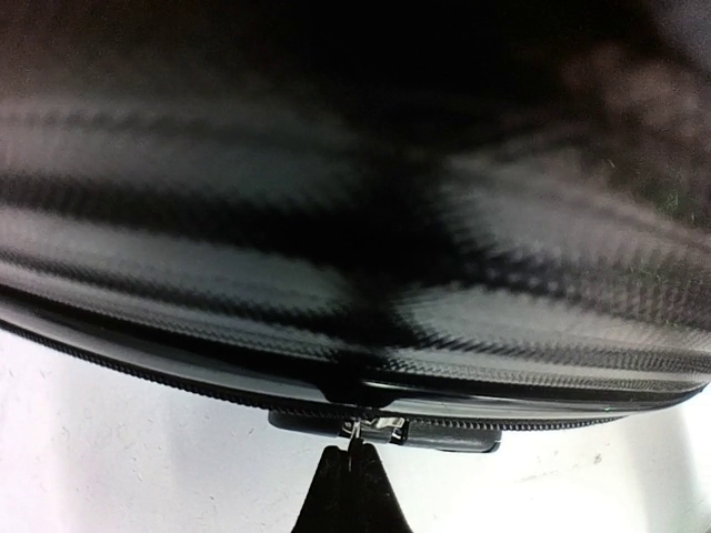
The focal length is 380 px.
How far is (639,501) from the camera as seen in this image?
6.87 inches

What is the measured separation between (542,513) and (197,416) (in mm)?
204

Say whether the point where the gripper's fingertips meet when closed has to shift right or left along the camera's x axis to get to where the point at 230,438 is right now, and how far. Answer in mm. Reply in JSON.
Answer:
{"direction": "left", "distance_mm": 60}

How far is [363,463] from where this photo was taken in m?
0.078

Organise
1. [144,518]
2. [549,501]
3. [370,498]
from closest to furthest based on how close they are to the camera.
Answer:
[370,498]
[144,518]
[549,501]

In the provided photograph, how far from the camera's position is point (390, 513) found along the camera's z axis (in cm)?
6.1

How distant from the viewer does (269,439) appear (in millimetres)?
178

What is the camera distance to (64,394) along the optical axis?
0.554ft

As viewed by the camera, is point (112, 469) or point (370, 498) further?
point (112, 469)

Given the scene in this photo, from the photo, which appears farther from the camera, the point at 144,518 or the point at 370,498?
the point at 144,518

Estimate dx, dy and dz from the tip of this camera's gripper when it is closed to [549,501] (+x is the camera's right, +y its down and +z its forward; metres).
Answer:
(0.119, 0.087, 0.081)

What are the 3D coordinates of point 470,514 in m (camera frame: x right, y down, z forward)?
(0.067, 0.135, 0.171)

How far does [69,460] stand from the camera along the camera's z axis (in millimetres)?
155

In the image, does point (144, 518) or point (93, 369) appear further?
point (93, 369)

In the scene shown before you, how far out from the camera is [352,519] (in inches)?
2.41

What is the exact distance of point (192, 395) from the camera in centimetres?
18.1

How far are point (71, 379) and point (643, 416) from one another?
37.0 centimetres

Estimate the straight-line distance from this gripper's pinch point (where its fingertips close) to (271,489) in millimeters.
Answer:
103

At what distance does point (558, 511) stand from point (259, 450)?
0.588ft

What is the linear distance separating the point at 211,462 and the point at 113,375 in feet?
0.237

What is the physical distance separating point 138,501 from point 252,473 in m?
0.067

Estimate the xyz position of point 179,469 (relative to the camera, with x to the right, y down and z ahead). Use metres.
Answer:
(-0.087, 0.104, 0.165)

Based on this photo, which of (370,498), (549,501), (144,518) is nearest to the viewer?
(370,498)

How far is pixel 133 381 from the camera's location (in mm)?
179

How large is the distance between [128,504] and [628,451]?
0.308m

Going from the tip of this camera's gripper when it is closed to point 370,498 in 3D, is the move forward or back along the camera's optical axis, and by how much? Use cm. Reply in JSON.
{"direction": "back", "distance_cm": 2.8}

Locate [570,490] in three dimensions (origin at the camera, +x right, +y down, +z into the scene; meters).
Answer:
(0.136, 0.136, 0.178)
